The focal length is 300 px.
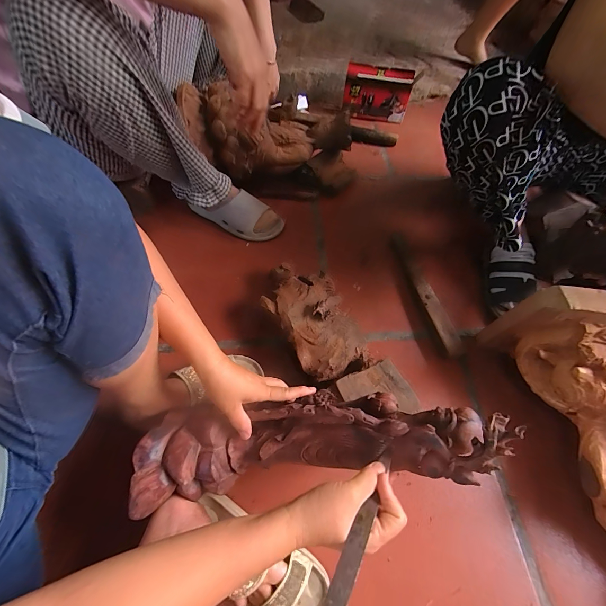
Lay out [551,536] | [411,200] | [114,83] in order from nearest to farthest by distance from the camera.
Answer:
[114,83], [551,536], [411,200]

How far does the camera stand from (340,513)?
0.908 feet

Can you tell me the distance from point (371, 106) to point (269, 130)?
46.9 cm

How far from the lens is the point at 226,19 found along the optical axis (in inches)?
14.37

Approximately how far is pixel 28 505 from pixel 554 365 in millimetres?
732

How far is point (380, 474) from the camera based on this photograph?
1.030ft

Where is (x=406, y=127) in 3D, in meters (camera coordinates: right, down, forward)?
(0.353, -0.590, 1.048)

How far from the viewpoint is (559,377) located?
1.539 ft

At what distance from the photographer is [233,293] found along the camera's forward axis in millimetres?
652

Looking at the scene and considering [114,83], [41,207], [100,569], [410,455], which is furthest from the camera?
[114,83]

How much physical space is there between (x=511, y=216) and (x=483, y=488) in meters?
0.45

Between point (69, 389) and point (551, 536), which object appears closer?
point (69, 389)

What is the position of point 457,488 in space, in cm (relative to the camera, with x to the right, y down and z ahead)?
(25.3, 30.5, 47.4)

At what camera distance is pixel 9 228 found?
16.6 centimetres

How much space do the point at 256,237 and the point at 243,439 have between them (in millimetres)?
477

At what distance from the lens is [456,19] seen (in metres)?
1.44

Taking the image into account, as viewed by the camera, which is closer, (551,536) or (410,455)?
(410,455)

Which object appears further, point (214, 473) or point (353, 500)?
point (214, 473)

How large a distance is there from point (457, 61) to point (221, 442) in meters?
1.73

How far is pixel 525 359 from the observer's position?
0.50 meters

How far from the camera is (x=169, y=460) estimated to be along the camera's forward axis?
0.36 metres

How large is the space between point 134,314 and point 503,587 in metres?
0.61

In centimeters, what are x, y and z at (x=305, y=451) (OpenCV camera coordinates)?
(0.4, 19.5, 38.6)
